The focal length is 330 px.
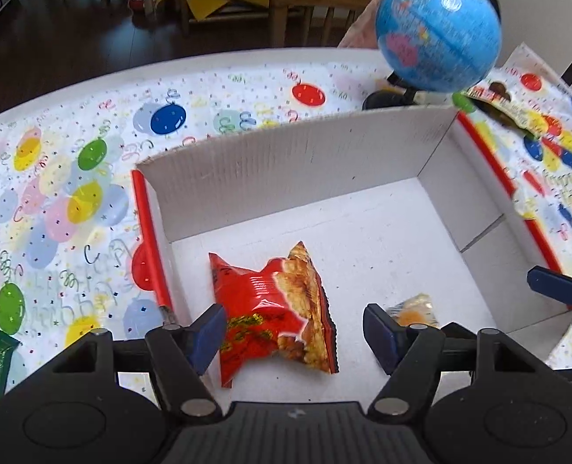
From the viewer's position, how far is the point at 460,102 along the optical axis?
1.336ft

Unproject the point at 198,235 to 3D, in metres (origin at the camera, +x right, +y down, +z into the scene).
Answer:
(-0.080, 0.003, 0.295)

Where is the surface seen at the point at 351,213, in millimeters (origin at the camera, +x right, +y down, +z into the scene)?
(65, -18, 324)

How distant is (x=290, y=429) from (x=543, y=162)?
567 millimetres

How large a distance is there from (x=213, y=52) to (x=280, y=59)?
143.6cm

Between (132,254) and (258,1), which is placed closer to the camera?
(132,254)

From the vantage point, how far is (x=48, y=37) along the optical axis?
1690mm

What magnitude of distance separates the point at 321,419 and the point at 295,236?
0.826ft

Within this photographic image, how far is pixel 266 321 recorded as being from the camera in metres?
0.20

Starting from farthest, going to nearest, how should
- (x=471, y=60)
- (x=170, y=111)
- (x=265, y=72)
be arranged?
(x=265, y=72), (x=170, y=111), (x=471, y=60)

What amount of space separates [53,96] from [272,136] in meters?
0.39

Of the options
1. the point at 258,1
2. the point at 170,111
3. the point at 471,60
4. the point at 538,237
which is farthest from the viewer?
the point at 258,1

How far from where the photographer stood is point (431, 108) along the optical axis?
10.06 inches

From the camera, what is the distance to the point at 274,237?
30.3cm

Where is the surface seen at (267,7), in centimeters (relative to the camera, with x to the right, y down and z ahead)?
(-11.7, -132.5, 161.5)

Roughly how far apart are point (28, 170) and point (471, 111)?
23.54 inches

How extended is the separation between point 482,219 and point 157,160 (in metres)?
0.28

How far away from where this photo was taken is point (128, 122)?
352 millimetres

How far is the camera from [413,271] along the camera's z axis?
0.30 metres

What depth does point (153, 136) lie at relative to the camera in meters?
0.34

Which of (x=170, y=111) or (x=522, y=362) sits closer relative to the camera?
(x=522, y=362)

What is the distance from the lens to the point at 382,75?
1.472ft

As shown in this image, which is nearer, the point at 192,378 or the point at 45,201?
the point at 192,378
